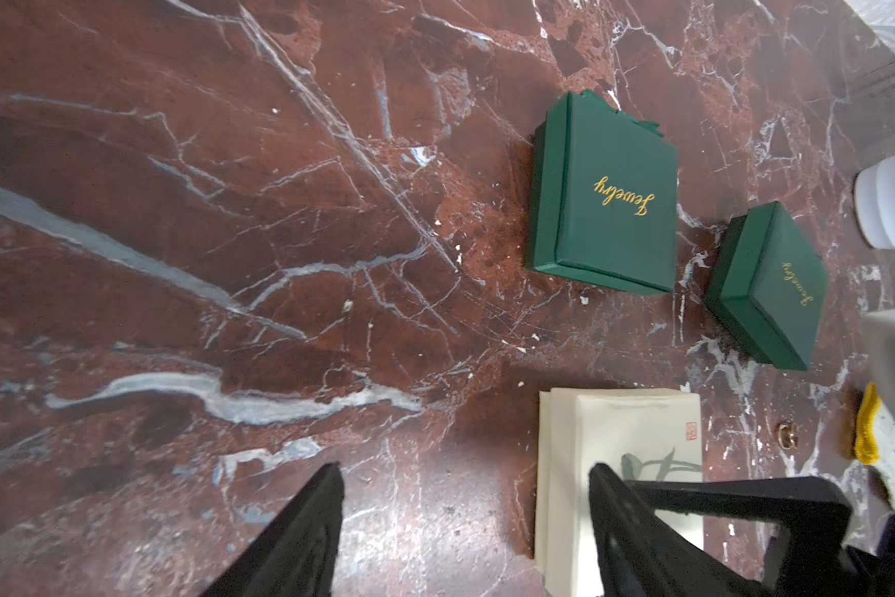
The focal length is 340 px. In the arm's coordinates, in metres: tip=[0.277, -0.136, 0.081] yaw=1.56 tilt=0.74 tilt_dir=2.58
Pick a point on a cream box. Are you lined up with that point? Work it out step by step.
Cream box: pixel (618, 424)
Going straight down, the gripper lands at: (402, 427)
Error right in the picture ≈ 0.097 m
Error up in the picture ≈ -0.001 m
Picture right, in the arm's axes = (cos(yaw), sin(yaw)) = (cos(1.56), sin(1.56)) = (0.011, 1.000)
Picture up, in the arm's axes = (-sin(yaw), cos(yaw)) = (-1.000, 0.011)
Move = error right × picture right + error up × picture up = 0.097 × (0.011, 1.000) + (-0.001) × (-1.000, 0.011) = (0.002, 0.097) m
Target = tip + move = (0.277, -0.136) + (0.002, 0.097) = (0.279, -0.039) m
Length of the move = √(0.002² + 0.097²) = 0.097 m
Lined up (within 0.02 m)? 0.097 ≥ 0.02, so no
